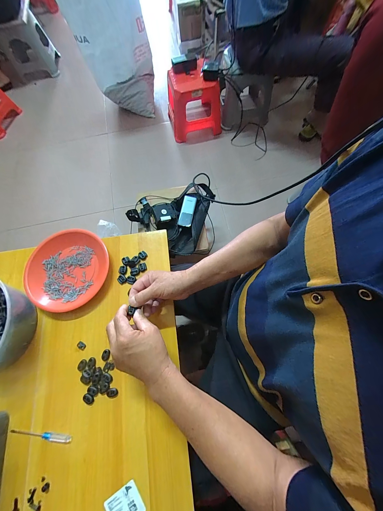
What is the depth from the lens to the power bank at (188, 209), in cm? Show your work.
Edges: (190, 195), (183, 227)
Physical span parallel to the image plane ≈ 12.8 cm
Span in the image = √((190 - 183)² + (227 - 195)²) = 33 px
Focal length ≈ 200 px
Distance from the camera = focal length × physical span / span in the image = 200 × 12.8 / 33 = 77.6 cm
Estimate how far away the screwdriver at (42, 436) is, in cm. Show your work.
Edges: (9, 431), (72, 440)
Physical span parallel to the image plane ≈ 12.0 cm
Span in the image = √((72 - 9)² + (440 - 431)²) = 64 px
Distance from the camera = focal length × physical span / span in the image = 200 × 12.0 / 64 = 37.5 cm
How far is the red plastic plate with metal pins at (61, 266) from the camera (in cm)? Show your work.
Edges: (24, 271), (108, 271)
Physical span parallel to the image plane ≈ 20.0 cm
Span in the image = 108 - 24 = 84 px
Distance from the camera = focal length × physical span / span in the image = 200 × 20.0 / 84 = 47.6 cm
